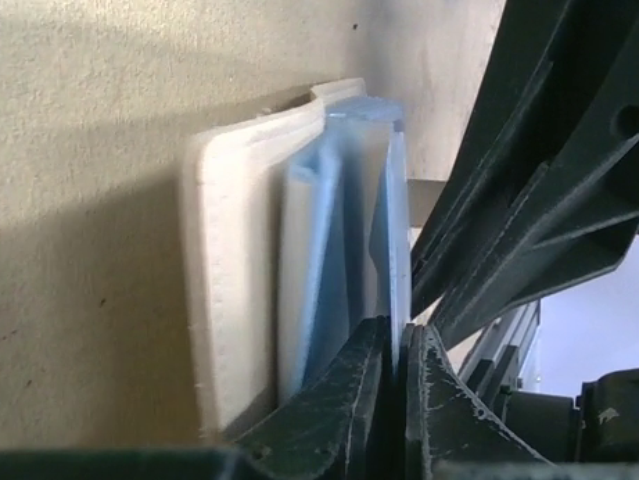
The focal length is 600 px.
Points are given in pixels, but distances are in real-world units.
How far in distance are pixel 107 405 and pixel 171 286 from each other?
29mm

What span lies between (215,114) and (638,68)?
4.35 inches

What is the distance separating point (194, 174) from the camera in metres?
0.088

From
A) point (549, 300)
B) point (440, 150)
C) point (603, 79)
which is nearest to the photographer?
point (603, 79)

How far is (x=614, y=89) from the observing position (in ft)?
0.490

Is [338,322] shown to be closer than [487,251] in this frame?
Yes

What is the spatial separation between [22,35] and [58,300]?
4.7 centimetres

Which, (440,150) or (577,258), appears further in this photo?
(440,150)

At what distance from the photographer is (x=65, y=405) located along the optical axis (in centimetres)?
12.4

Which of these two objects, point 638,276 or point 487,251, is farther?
point 638,276

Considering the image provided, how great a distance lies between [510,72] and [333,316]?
99mm

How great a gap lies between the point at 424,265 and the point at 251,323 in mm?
84

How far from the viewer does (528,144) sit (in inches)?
6.86

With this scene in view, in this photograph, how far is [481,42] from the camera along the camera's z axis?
0.404m

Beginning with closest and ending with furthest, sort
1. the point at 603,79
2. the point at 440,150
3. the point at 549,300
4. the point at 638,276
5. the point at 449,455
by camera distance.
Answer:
the point at 449,455
the point at 603,79
the point at 440,150
the point at 638,276
the point at 549,300

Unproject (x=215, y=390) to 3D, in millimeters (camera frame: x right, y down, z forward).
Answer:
(-16, 23, 97)

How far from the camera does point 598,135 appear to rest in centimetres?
15.2

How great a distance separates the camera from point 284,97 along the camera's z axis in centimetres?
18.5

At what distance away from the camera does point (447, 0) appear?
32.3 centimetres

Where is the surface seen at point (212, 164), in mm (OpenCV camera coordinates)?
(-15, -11, 88)

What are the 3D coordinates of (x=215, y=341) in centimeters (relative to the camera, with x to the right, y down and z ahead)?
(-1.5, 1.5, 9.5)

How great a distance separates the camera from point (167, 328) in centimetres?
14.7

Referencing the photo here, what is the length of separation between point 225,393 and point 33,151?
55mm
